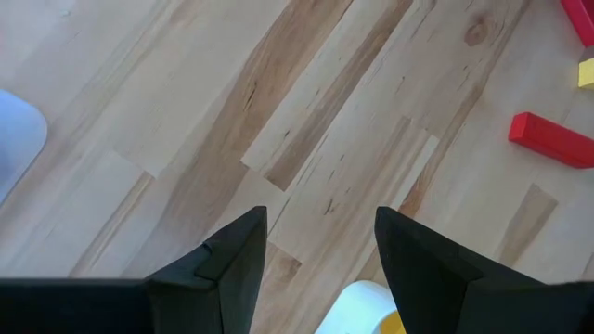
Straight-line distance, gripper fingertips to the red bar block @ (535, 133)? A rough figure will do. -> 10 in
